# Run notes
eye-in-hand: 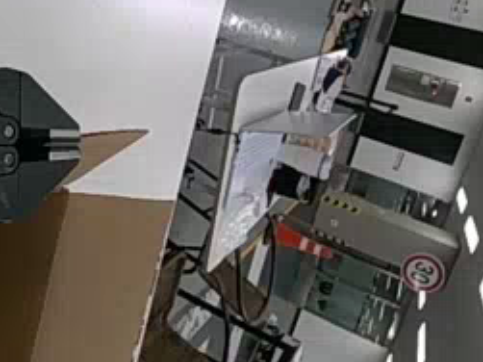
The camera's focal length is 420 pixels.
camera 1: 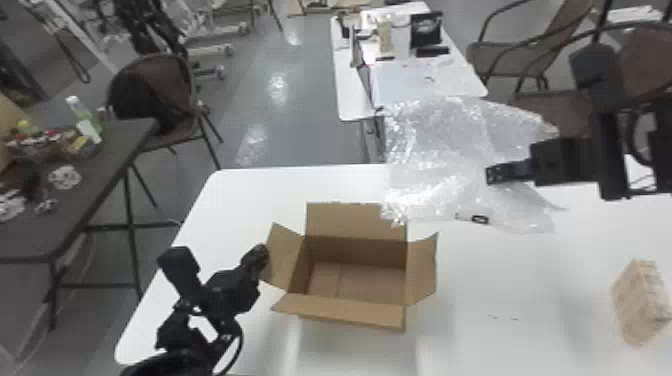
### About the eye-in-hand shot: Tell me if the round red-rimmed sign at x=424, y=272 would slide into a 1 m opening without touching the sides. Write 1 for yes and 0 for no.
1

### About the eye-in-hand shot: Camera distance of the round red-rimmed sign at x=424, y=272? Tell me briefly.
Approximately 4.58 m.

